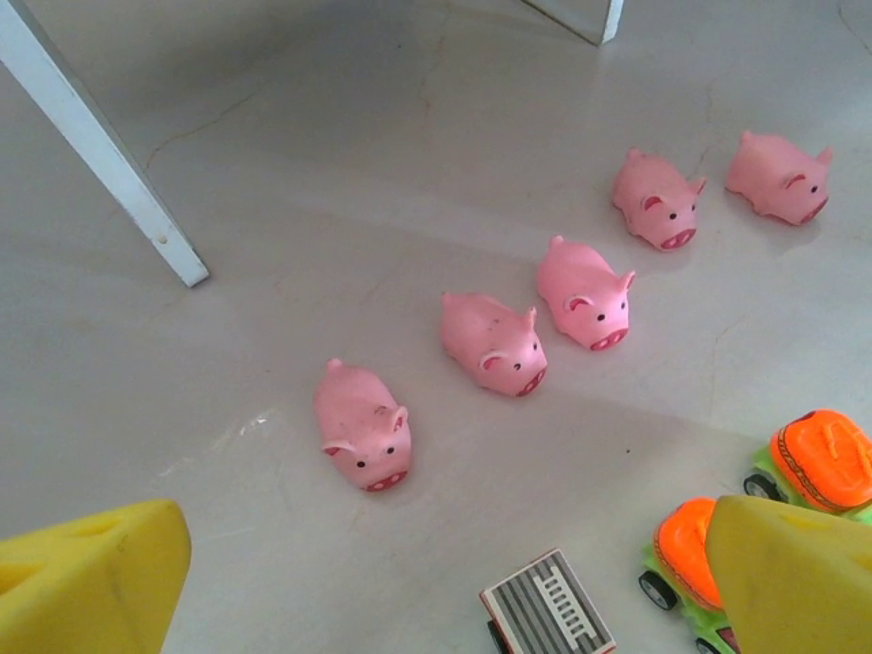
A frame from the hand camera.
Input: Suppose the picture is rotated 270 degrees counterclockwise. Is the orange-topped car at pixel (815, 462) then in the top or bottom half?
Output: Bottom
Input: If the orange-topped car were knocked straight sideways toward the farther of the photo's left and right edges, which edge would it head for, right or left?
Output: Left
